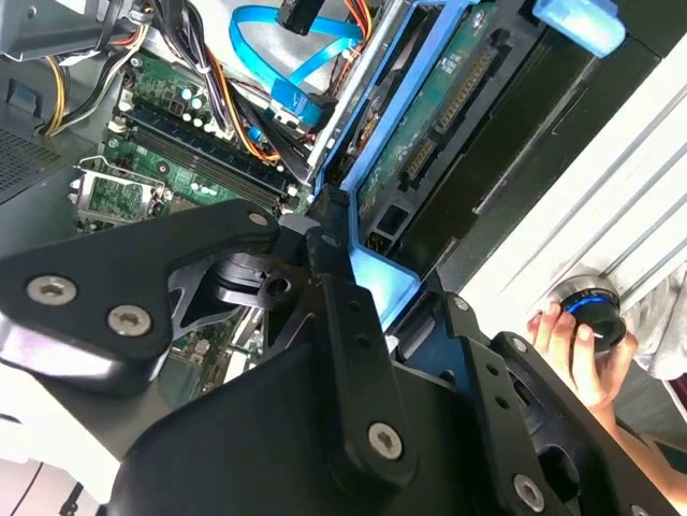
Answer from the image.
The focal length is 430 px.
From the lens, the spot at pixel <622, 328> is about 41.2 centimeters away.
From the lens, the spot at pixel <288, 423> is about 6.6 centimeters away.
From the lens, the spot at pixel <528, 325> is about 46.6 centimeters away.
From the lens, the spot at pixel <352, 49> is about 25.6 centimeters away.
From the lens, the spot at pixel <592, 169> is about 37.9 centimeters away.
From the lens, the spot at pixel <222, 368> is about 44.7 centimeters away.
